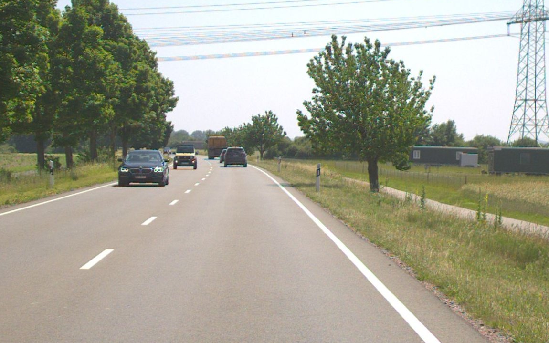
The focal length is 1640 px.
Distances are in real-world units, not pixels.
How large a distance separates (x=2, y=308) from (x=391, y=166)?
5613cm

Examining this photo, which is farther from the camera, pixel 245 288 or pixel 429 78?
pixel 429 78

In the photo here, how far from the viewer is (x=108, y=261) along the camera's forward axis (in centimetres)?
2182

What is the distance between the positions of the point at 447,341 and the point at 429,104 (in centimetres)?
5668

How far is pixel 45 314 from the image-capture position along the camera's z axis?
15076mm

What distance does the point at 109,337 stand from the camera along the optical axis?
43.1 feet

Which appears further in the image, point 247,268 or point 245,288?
point 247,268

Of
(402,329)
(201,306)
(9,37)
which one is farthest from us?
(9,37)

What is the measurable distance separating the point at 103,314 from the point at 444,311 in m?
3.20

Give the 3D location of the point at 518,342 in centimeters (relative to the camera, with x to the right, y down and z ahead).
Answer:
(197, 137, 1319)

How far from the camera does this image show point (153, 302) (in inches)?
639

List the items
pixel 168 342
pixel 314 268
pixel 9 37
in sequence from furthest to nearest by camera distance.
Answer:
pixel 9 37 > pixel 314 268 > pixel 168 342

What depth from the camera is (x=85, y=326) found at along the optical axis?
1423 centimetres

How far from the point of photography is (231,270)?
2031 cm

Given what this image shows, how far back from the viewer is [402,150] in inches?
2726

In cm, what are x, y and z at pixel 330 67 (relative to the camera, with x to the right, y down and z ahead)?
(242, -448, 7080)

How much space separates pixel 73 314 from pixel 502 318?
393 centimetres

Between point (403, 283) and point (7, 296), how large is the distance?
462cm

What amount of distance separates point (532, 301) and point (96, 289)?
4.62m

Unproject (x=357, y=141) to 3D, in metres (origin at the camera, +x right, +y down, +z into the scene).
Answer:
(3.58, -1.30, 70.70)

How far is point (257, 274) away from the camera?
65.3 ft

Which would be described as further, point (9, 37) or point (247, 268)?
point (9, 37)

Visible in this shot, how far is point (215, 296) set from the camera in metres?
16.9
